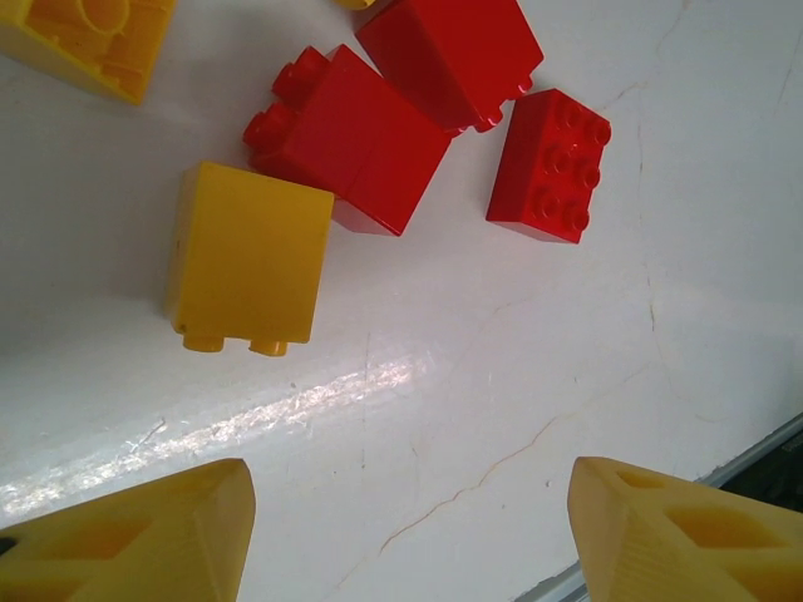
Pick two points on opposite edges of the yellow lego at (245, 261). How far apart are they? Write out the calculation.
Actual span: about 3.8 cm
Endpoints: (233, 338), (260, 174)
Span in the image = sqrt((260 - 233)^2 + (338 - 174)^2) = 166 px
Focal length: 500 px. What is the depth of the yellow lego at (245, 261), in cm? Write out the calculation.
Depth = focal length * actual span / span in the image = 500 * 3.8 / 166 = 11.4 cm
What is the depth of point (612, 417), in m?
0.25
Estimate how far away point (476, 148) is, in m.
0.18
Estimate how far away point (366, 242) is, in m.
0.16
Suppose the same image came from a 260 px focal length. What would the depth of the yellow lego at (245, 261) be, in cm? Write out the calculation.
Depth = focal length * actual span / span in the image = 260 * 3.8 / 166 = 6.0 cm
